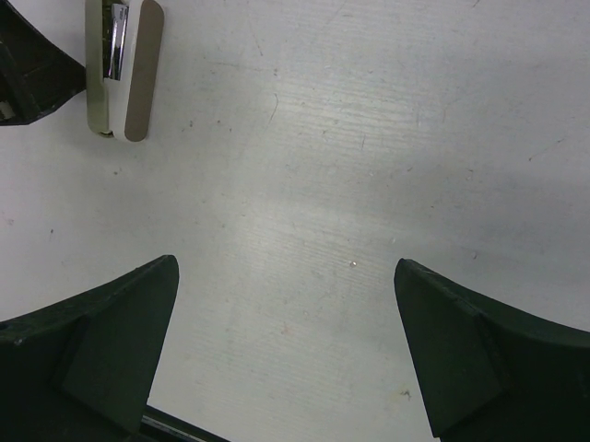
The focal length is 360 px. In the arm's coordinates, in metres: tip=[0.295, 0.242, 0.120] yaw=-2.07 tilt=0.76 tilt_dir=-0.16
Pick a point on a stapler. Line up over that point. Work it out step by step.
Stapler: pixel (124, 64)
Where the gripper would land: (337, 221)
Offset right in the image ≈ -0.152 m
Offset up in the image ≈ 0.111 m
Image right, in the arm's axes = (cos(yaw), sin(yaw)) = (cos(-2.07), sin(-2.07)) = (-0.479, -0.878)
Image up, in the arm's axes = (-sin(yaw), cos(yaw)) = (0.878, -0.479)
Move = offset right × image right + offset up × image up = -0.152 × (-0.479, -0.878) + 0.111 × (0.878, -0.479) = (0.170, 0.080) m
New position = tip + move = (0.295, 0.242) + (0.170, 0.080) = (0.465, 0.322) m
Distance to move = √(0.170² + 0.080²) = 0.188 m
Lined up to begin with (within 0.02 m)? 0.188 ≥ 0.02, so no
